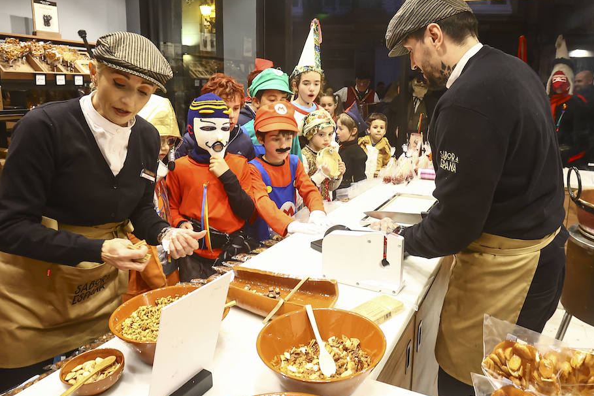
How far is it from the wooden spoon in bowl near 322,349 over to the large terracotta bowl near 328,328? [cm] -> 10.7cm
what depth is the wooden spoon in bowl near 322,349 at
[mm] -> 1245mm
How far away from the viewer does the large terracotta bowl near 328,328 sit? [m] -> 1.350m
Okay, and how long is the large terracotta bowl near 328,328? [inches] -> 12.6in
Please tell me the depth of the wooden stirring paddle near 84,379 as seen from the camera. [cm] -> 114.4cm
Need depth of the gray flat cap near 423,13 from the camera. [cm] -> 166.3cm
